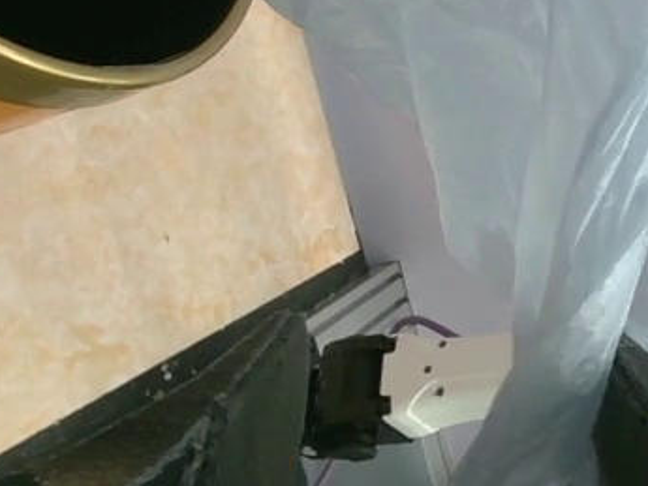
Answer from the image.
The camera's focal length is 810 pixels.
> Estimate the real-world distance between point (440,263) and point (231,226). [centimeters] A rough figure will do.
Roughly 31 cm
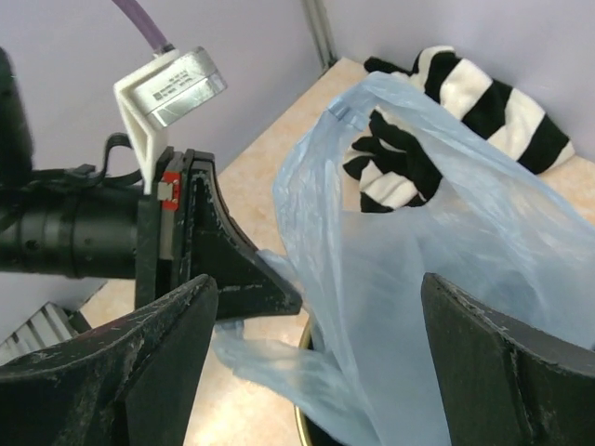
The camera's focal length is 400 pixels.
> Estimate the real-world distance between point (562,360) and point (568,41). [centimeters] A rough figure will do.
Roughly 57 cm
